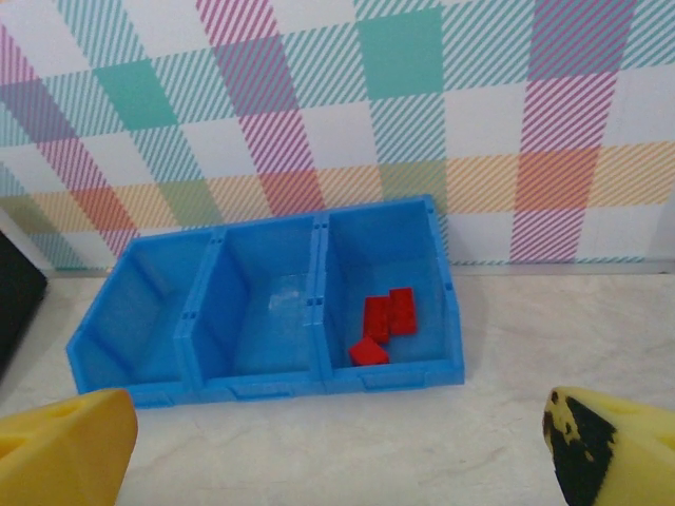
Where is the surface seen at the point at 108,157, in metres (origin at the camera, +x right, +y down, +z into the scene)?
(-0.342, -0.148, 0.627)

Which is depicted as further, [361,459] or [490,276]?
[490,276]

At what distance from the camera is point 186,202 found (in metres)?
0.66

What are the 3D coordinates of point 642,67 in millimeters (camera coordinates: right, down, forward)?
(317, -190, 419)

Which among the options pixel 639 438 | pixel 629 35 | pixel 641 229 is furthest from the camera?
pixel 641 229

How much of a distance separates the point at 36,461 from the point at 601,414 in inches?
3.79

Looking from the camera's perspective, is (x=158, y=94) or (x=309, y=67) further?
(x=158, y=94)

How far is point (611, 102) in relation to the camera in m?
0.45

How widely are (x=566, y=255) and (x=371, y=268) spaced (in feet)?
0.92

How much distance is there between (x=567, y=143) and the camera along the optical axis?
48.5 cm

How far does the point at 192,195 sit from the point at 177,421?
0.33 metres

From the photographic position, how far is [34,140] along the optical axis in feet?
2.07

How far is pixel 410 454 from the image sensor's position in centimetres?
43.0

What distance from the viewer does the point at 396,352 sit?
520 millimetres

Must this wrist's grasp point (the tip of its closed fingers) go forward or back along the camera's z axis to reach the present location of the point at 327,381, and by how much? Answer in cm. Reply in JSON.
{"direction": "forward", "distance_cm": 36.0}

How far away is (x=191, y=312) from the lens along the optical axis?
49.1cm

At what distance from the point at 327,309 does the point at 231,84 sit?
0.987 ft

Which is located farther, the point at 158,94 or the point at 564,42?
the point at 158,94

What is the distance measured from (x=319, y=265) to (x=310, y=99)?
203 millimetres

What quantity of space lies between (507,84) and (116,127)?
518 mm

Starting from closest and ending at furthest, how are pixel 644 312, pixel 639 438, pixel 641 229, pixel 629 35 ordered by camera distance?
pixel 639 438 < pixel 629 35 < pixel 644 312 < pixel 641 229

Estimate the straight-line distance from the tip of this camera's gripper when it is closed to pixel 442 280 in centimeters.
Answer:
37.4

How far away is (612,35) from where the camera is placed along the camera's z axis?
405 millimetres

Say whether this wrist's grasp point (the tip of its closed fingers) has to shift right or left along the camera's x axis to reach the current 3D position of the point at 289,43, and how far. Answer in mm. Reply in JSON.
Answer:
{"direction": "left", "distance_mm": 50}

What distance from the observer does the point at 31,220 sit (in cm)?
76.2

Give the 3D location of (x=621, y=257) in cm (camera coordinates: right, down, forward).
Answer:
(40.6, 0.5, 57.7)

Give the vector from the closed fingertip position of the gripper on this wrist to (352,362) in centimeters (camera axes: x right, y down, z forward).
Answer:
(2.3, 9.6, 41.2)
